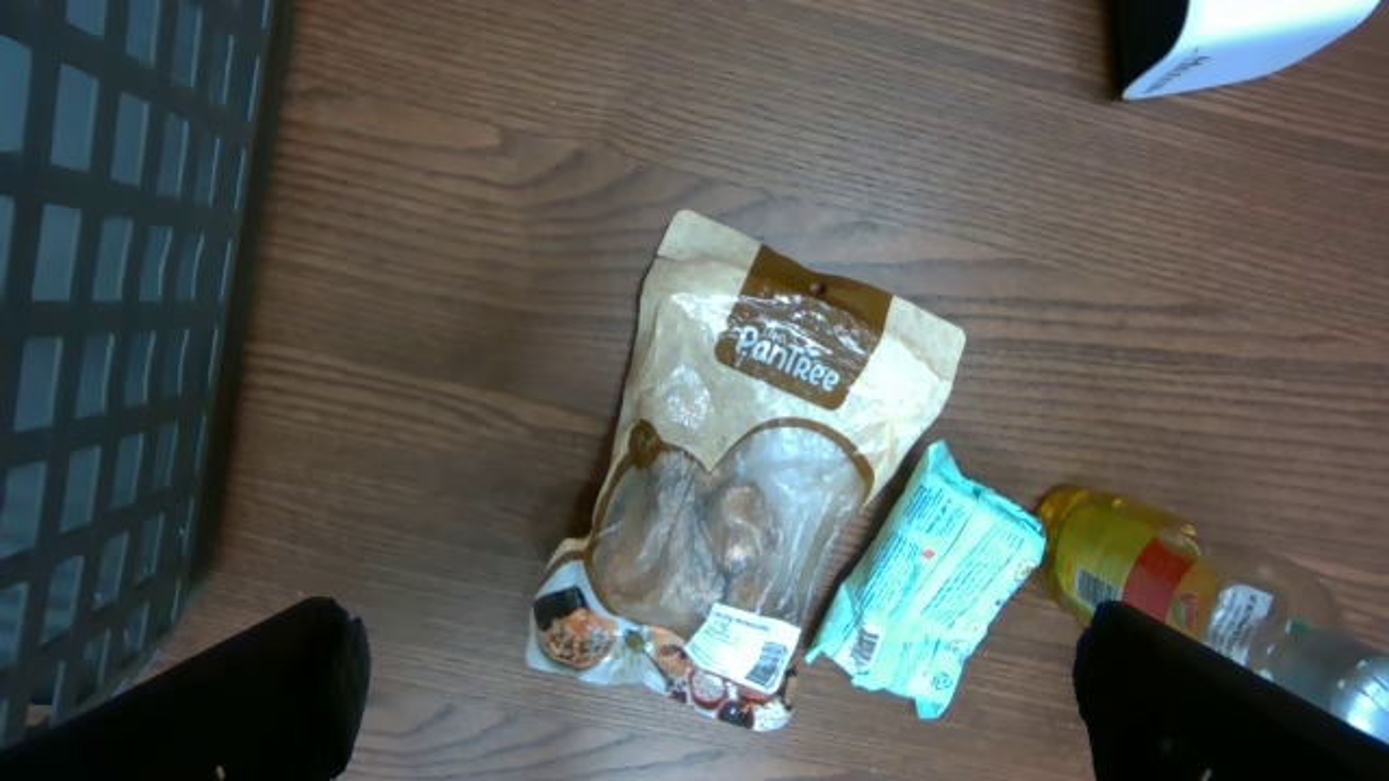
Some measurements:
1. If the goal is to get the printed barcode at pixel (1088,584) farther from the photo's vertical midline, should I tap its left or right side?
left
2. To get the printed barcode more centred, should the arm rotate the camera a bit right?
yes
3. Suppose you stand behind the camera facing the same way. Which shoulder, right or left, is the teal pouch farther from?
left
